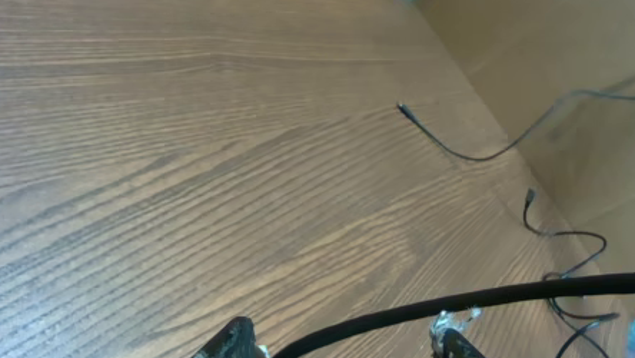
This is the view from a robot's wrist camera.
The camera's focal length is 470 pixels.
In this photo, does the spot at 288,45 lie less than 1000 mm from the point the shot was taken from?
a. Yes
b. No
a
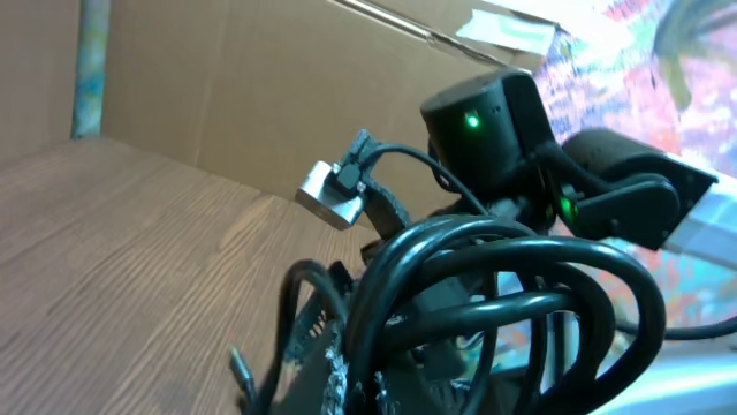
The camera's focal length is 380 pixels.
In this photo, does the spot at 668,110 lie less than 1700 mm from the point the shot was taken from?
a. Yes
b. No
a
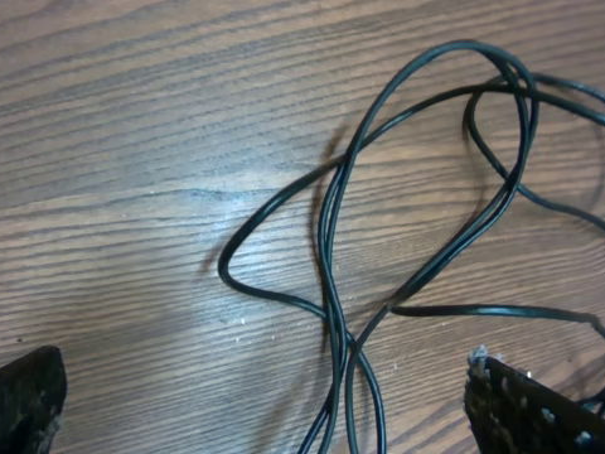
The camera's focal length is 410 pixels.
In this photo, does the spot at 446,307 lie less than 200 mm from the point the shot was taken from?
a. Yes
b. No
b
